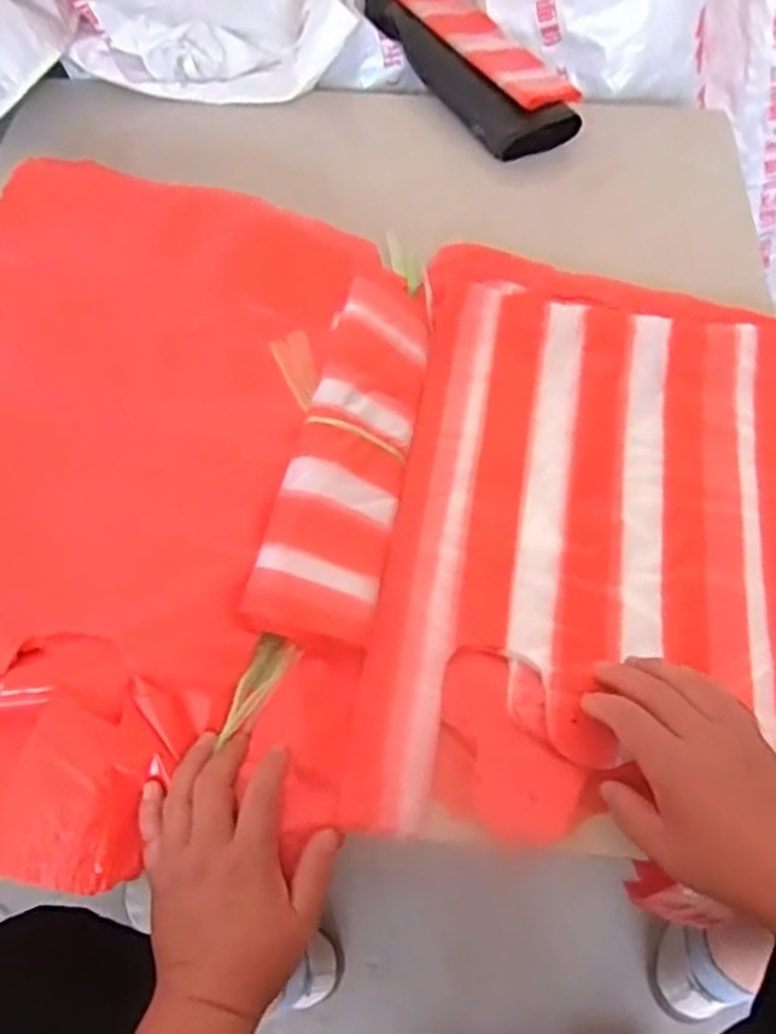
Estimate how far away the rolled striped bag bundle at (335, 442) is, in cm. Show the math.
Edge pixels: (397, 277), (294, 641)
Actual size ≈ 28.5 cm
Apparent size = √((397 - 294)² + (641 - 277)²) = 378 px
Focal length ≈ 750 px
Depth = focal length · actual size / apparent size = 750 · 28.5 / 378 = 56.5 cm
